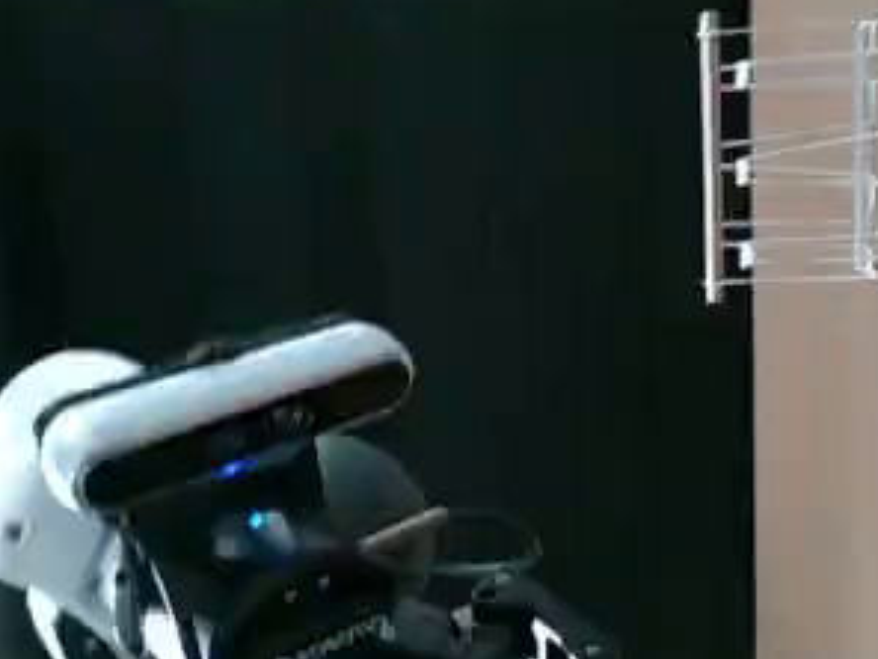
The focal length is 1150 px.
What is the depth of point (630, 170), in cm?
148.1
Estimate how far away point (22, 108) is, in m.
1.41
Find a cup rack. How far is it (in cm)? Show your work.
Location: (817, 129)
Edge pixels: (818, 22), (824, 280)
Size in the image = sqrt((824 - 818)**2 + (280 - 22)**2) = 258 px
Real size ~ 26.9 cm
Depth = focal length * real size / size in the image = 1150 * 26.9 / 258 = 119.9 cm
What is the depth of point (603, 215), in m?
1.49
